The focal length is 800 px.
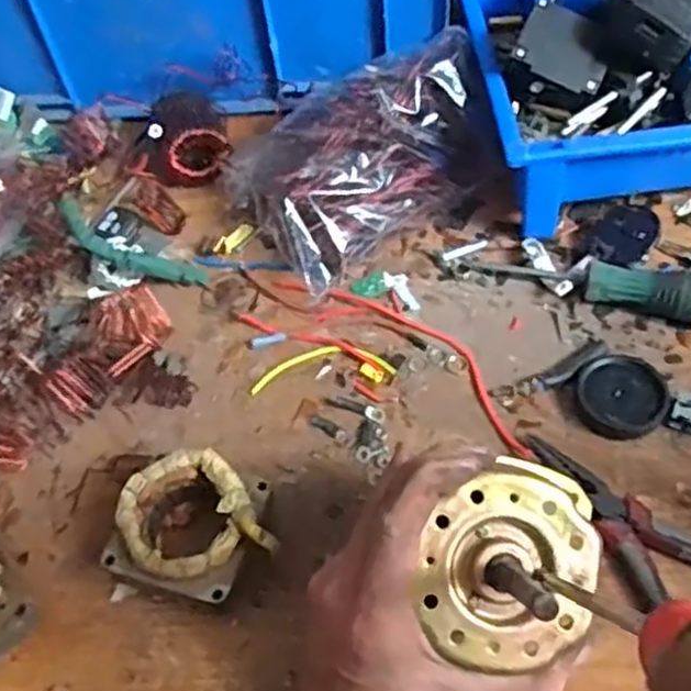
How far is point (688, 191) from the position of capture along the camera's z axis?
58.7 cm

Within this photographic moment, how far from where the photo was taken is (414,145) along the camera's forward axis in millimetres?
590

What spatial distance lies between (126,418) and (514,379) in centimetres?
25.2

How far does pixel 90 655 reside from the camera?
43.9cm

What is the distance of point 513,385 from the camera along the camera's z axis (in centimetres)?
50.8

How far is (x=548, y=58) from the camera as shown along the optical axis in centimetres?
53.8

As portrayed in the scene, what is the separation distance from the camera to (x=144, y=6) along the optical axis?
602mm

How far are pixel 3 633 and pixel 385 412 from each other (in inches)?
9.75

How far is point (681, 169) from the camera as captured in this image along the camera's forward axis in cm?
53.7

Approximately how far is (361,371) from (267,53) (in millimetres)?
288

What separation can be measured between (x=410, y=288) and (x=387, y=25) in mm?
209

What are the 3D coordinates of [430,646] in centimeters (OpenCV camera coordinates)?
(3.6, 12.8, 34.0)

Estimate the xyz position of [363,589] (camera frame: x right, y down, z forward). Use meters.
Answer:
(0.007, 0.103, 0.339)

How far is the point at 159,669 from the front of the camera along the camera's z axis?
43.1cm

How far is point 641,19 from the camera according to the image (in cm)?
50.2

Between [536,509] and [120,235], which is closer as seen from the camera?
[536,509]

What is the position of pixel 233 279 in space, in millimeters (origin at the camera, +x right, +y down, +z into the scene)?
(-82, -48, 580)

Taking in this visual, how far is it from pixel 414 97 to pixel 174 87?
19.5 centimetres

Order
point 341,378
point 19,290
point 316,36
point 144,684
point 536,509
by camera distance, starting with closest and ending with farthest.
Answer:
point 536,509
point 144,684
point 341,378
point 19,290
point 316,36

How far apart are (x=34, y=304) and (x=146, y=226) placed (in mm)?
102

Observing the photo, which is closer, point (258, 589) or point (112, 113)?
point (258, 589)

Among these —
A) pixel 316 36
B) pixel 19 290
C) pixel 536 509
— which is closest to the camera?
pixel 536 509

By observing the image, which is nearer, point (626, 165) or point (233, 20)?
point (626, 165)
